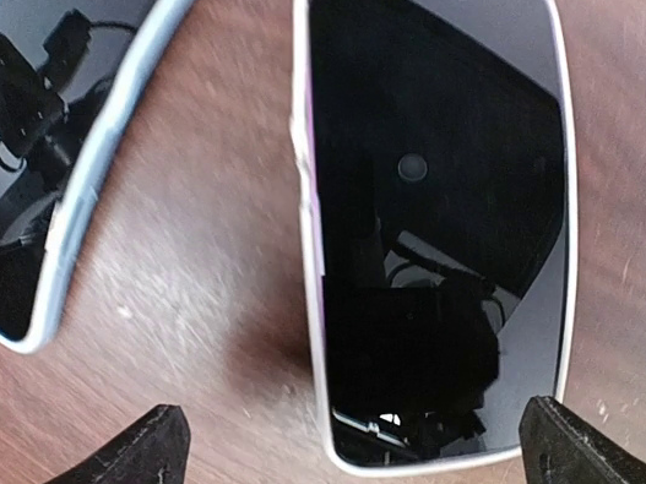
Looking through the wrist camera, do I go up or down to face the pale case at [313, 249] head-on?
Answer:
up
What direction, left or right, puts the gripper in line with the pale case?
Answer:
left
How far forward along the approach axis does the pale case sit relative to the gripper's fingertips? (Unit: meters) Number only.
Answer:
0.039
